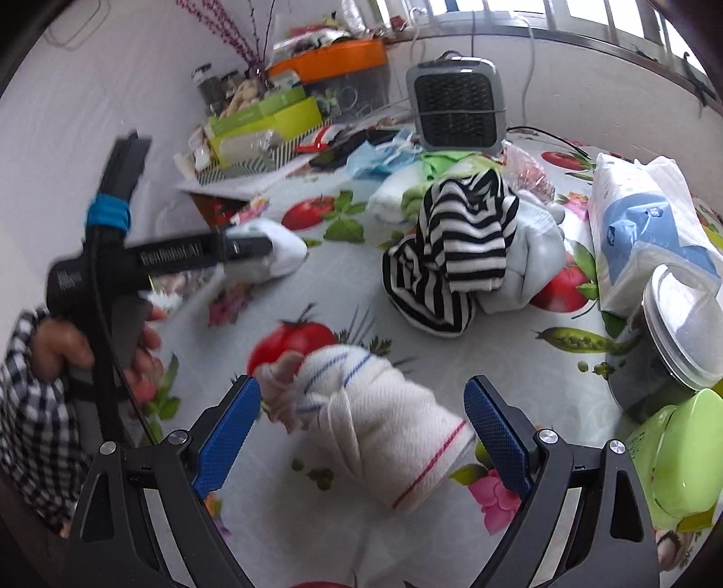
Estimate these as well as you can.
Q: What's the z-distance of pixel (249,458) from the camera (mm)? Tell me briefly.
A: Relative to the camera, pixel (249,458) sits at a depth of 132 millimetres.
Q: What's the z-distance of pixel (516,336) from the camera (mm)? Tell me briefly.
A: Relative to the camera, pixel (516,336) sits at a depth of 140 millimetres.
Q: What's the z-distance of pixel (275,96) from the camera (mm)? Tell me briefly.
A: Relative to the camera, pixel (275,96) sits at a depth of 443 millimetres.
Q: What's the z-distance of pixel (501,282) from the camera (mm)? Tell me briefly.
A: Relative to the camera, pixel (501,282) sits at a depth of 130 millimetres.
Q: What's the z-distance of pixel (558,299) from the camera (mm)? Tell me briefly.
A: Relative to the camera, pixel (558,299) sits at a depth of 146 millimetres.
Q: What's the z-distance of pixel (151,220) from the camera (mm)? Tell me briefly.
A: Relative to the camera, pixel (151,220) sits at a depth of 785 millimetres.
